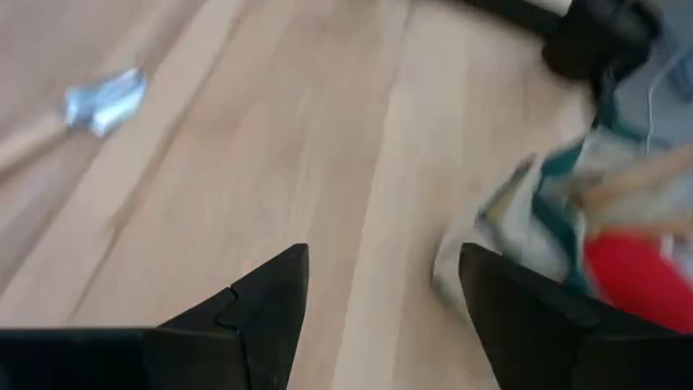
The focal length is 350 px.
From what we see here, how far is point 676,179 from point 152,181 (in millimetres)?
392

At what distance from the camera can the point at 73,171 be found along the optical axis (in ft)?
0.924

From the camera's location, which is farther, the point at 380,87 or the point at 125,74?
the point at 380,87

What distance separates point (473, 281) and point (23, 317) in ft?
0.970

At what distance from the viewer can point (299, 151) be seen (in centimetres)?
34.7

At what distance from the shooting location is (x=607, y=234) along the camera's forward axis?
0.214 metres

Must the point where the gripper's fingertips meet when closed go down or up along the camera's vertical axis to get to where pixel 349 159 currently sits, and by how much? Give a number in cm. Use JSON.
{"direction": "up", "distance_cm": 5.6}

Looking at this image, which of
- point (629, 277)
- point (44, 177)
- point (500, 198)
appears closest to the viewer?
point (629, 277)

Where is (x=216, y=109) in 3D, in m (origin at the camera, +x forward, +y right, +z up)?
(0.343, -0.130, 0.085)

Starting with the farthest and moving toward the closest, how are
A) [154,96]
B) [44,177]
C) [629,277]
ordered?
[154,96] → [44,177] → [629,277]

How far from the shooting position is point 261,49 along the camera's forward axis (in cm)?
39.4

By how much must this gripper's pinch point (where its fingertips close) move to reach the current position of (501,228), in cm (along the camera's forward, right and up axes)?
(12.1, 9.1, -0.2)

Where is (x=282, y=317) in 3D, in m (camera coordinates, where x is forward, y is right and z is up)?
(0.079, -0.015, -0.027)

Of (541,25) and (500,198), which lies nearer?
(500,198)

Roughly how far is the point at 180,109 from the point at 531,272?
1.108ft

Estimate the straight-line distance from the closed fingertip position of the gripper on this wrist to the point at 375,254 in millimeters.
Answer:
213

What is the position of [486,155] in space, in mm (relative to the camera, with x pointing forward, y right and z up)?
(410, 163, 48)

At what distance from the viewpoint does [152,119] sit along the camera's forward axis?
320 millimetres

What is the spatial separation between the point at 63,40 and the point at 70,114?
0.097m

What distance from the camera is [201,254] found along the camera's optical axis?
28.1 centimetres

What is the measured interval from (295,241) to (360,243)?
59mm

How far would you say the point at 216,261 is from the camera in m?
0.281

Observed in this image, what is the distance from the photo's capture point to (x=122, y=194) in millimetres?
284

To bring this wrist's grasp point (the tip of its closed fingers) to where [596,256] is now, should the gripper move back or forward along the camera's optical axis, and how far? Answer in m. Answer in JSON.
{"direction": "forward", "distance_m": 0.094}

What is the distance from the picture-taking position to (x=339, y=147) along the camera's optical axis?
360mm

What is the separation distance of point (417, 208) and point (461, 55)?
0.855 feet

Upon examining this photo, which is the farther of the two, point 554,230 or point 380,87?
point 380,87
